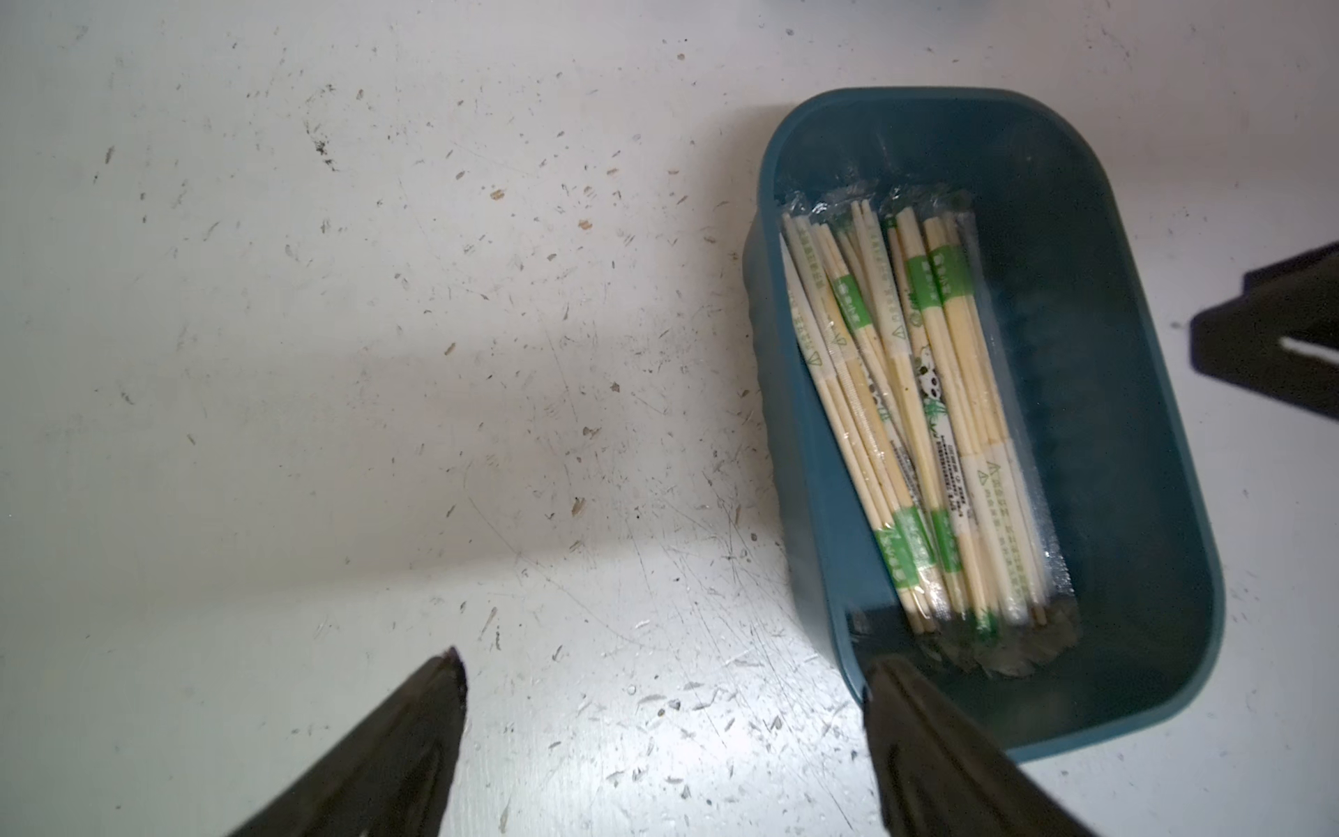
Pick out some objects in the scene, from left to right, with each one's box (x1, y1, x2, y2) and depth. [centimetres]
- teal plastic basket: [743, 88, 1224, 760], 21.4 cm
- wrapped disposable chopsticks: [782, 193, 1077, 674], 24.0 cm

